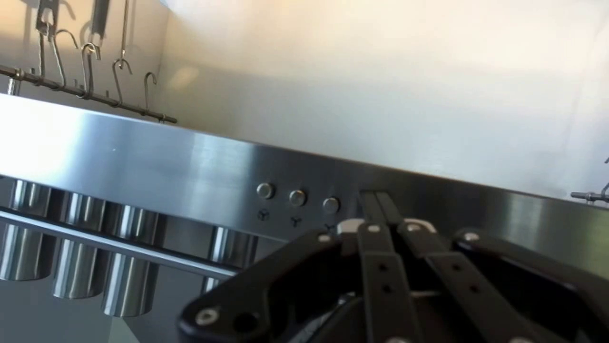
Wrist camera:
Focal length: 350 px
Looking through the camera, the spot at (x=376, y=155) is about 25.3 inches away.
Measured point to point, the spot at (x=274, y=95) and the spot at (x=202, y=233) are 19.9 inches apart.
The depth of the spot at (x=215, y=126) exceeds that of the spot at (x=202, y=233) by 19.3 inches.
